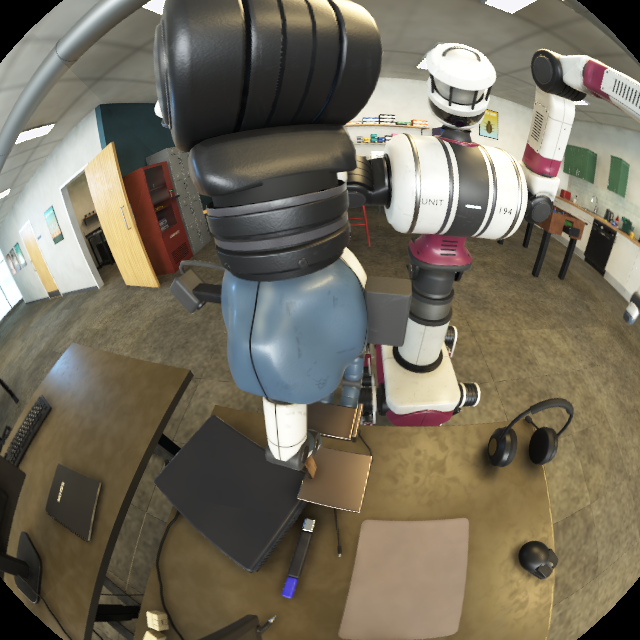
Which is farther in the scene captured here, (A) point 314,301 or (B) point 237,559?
(B) point 237,559

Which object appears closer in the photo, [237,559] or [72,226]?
[237,559]

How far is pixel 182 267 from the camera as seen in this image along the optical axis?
14.3cm

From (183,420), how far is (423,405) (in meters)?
1.388

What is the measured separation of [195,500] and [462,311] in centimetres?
216.1

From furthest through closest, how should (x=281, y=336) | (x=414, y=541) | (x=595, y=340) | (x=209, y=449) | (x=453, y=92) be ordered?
(x=595, y=340) → (x=209, y=449) → (x=414, y=541) → (x=453, y=92) → (x=281, y=336)

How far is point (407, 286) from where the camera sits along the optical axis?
10.4 centimetres

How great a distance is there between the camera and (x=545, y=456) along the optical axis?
0.950 feet

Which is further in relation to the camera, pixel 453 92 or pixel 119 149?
pixel 119 149

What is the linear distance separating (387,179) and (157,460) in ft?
5.582

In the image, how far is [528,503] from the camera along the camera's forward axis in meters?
0.270

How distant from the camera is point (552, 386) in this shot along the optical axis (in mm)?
1150

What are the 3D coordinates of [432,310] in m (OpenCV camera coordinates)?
(0.325, -0.027, 0.665)

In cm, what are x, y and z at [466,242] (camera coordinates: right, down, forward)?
(212.9, -112.6, 304.1)

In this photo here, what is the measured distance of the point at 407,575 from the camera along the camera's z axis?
0.235 metres

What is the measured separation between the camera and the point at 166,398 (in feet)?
1.634

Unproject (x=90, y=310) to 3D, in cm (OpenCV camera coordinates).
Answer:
(-357.9, -14.8, 268.0)

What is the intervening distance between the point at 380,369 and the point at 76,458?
1.052 meters

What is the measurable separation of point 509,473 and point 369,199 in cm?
65.8

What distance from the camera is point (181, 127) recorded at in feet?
0.158

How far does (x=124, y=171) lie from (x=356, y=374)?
3973mm

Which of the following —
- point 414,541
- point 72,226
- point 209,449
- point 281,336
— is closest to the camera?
point 281,336

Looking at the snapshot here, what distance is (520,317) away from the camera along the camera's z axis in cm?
172.9
